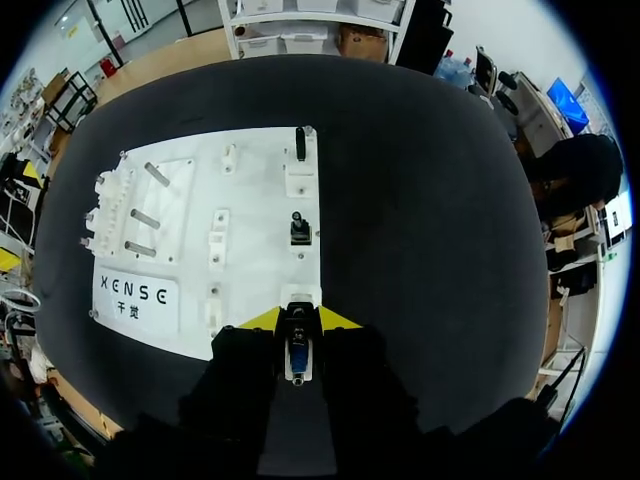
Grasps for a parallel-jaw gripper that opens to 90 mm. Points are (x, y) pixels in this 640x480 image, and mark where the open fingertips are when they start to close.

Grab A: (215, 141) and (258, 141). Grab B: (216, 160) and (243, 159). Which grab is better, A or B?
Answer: B

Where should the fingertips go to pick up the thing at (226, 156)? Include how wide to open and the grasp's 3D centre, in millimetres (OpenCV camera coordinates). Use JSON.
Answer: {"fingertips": [[215, 157], [246, 156]], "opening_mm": 37, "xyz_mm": [-84, -84, 209]}

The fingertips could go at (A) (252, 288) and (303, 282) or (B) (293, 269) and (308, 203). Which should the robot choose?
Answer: B

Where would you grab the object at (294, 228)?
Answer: [[279, 234], [323, 237]]

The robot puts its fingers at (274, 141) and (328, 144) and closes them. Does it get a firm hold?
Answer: Yes

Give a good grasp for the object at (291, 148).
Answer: [[277, 153], [325, 154]]

